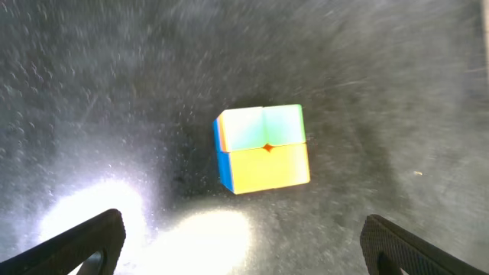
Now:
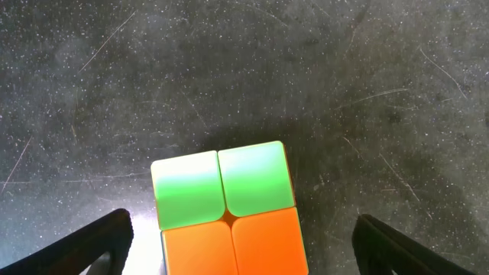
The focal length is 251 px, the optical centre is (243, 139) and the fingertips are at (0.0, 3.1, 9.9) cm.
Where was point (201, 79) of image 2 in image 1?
[231, 60]
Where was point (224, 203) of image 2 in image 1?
[266, 138]
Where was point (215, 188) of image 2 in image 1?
[261, 129]
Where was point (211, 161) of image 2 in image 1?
[258, 112]
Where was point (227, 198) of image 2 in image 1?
[267, 135]
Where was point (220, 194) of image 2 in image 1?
[263, 132]
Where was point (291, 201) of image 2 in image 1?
[304, 139]
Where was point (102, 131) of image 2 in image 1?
[156, 90]
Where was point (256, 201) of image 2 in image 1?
[284, 138]
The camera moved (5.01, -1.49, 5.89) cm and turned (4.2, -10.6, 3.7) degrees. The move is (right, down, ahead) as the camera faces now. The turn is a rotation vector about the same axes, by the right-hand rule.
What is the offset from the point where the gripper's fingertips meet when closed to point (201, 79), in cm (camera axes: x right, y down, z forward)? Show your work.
In image 1: (231, 60)
Lens distortion: small
Corrected for the turn = (231, 60) rotated by (-4.2, 10.6, -3.7) degrees = (273, 79)
Shift in x = 273 − 201 = 72 px
Pixels from centre = 273 − 243 = 30 px
Depth = (focal length × move right − pixels from centre × move ahead) / shift = (251 × 5.01 − 30 × 5.89) / 72 = (1257.51 − 176.7) / 72 = 1080.81 / 72 = 15.0 cm
Right of the camera = (x − centre x) × depth / focal length = (201 − 243) × 15.0 / 251 = -2.5 cm
Down from the camera = (y − centre y) × depth / focal length = (79 − 139) × 15.0 / 251 = -3.6 cm
From the fingertips = (right, down, depth) − fingertips = (-2.5, -3.6, 15.0) − (0.0, 3.1, 9.9) = (-2.5, -6.7, 5.1) cm
Would the fingertips close on that exact spot? no
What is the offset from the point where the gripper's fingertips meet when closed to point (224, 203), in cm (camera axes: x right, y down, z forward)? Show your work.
In image 1: (266, 138)
Lens distortion: small
Corrected for the turn = (266, 138) rotated by (-4.2, 10.6, -3.7) degrees = (315, 154)
Shift in x = 315 − 224 = 91 px
Pixels from centre = 315 − 243 = 72 px
Depth = (focal length × move right − pixels from centre × move ahead) / shift = (251 × 5.01 − 72 × 5.89) / 91 = (1257.51 − 424.08) / 91 = 833.43 / 91 = 9.2 cm
Right of the camera = (x − centre x) × depth / focal length = (224 − 243) × 9.2 / 251 = -0.7 cm
Down from the camera = (y − centre y) × depth / focal length = (203 − 139) × 9.2 / 251 = 2.3 cm
From the fingertips = (right, down, depth) − fingertips = (-0.7, 2.3, 9.2) − (0.0, 3.1, 9.9) = (-0.7, -0.8, -0.7) cm
Would the fingertips close on that exact spot? yes
